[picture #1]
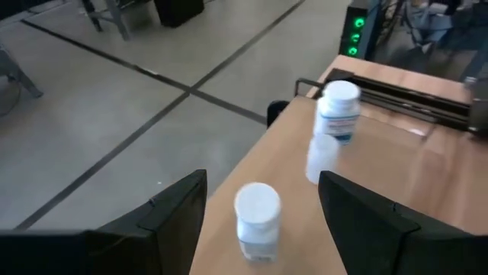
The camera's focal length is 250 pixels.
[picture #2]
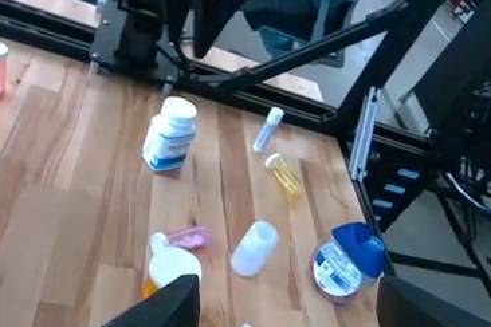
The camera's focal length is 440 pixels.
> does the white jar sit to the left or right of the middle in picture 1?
Right.
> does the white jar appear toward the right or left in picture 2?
Left.
